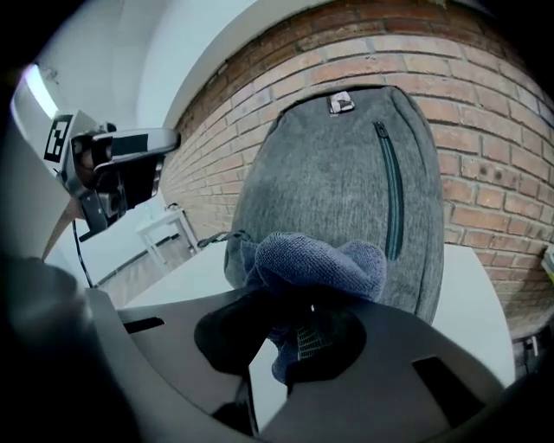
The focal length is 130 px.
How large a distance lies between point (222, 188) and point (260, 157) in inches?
21.08

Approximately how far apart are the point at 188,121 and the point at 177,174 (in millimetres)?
626

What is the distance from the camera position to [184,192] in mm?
1072

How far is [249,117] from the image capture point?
1.255 feet

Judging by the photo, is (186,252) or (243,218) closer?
(243,218)

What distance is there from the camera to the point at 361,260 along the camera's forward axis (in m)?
0.080

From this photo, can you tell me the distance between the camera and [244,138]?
0.434 metres

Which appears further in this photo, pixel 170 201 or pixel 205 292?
pixel 170 201

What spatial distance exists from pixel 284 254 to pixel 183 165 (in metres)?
1.217

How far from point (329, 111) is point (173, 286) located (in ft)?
1.806

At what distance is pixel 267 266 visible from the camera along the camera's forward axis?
0.091 metres

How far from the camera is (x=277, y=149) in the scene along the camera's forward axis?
19.6cm

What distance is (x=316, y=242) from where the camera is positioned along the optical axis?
87 mm

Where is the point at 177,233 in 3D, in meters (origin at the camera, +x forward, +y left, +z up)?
(2.475, 2.342, -0.285)

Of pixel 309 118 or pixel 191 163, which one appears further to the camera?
pixel 191 163

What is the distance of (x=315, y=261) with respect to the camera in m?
0.079

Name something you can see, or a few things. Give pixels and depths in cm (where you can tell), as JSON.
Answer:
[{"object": "bunched blue cloth", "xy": [316, 265], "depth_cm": 7.9}, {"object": "dark zip", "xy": [392, 190]}]

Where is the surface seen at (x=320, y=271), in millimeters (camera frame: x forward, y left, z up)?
(77, -24, -32)
